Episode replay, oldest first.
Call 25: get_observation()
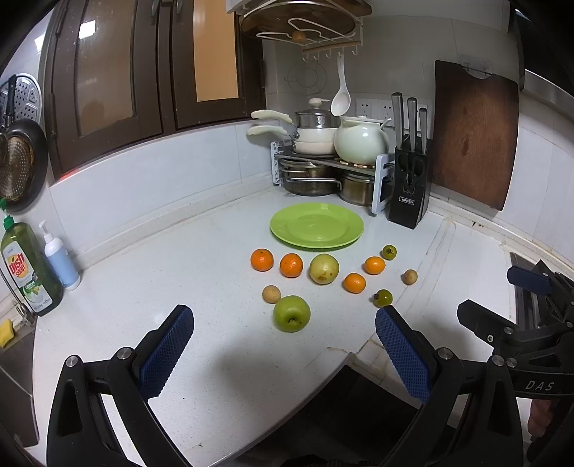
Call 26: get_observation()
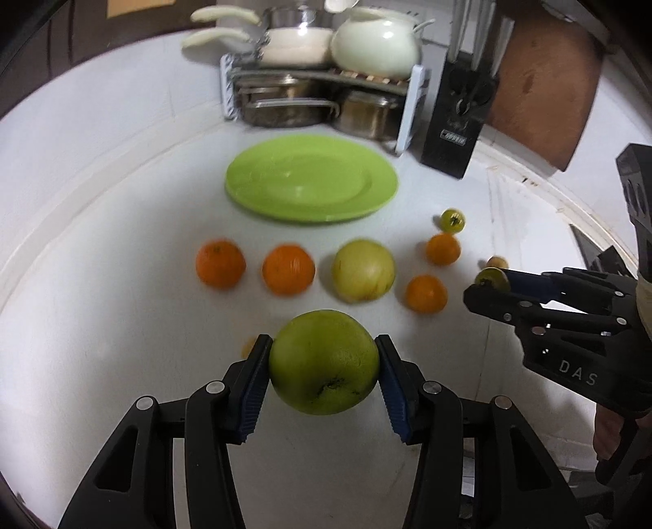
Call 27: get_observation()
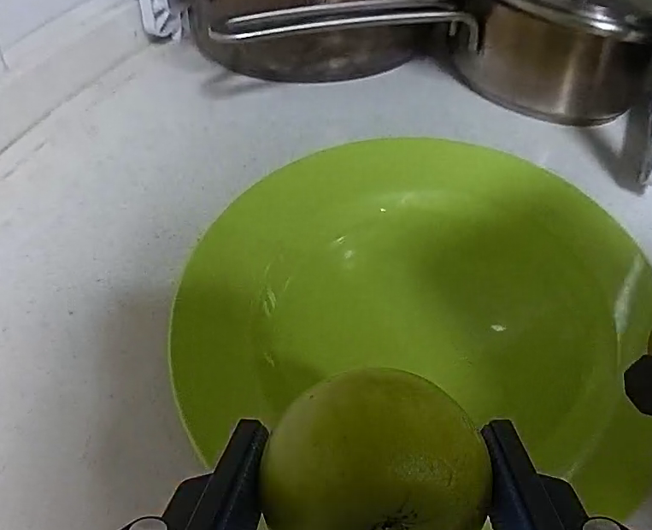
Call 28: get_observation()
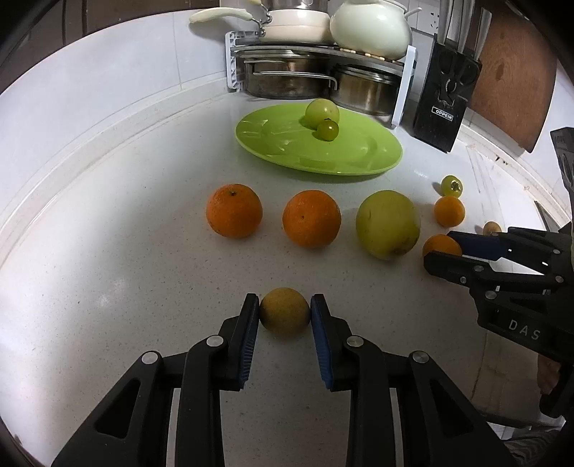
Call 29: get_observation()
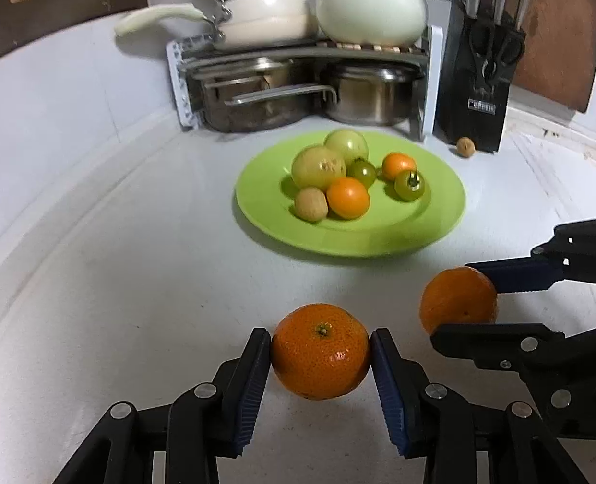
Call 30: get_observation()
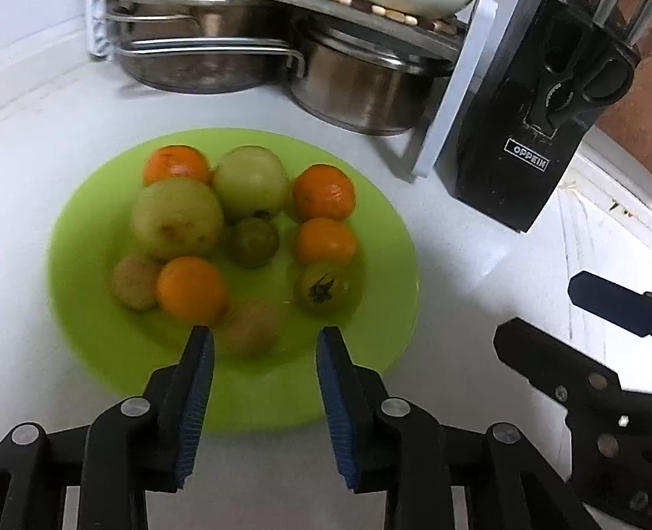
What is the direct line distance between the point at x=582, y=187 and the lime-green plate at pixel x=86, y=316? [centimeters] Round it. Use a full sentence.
Between the point at x=582, y=187 and the lime-green plate at pixel x=86, y=316, the distance is 55 cm.
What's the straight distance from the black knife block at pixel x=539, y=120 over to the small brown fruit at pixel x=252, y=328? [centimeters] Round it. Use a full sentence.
The vector from the black knife block at pixel x=539, y=120 to the small brown fruit at pixel x=252, y=328 has a length of 27 cm.
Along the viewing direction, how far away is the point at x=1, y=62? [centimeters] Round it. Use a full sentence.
Looking through the camera, the point at x=1, y=62 is about 24 cm away.
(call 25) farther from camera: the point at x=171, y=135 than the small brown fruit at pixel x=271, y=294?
Yes.
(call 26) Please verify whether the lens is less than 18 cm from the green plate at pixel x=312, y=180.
No.
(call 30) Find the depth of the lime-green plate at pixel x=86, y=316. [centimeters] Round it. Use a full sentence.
The lime-green plate at pixel x=86, y=316 has a depth from the camera of 16 cm.
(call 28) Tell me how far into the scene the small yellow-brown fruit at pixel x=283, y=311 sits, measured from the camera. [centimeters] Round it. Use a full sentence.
The distance between the lens and the small yellow-brown fruit at pixel x=283, y=311 is 11 cm.
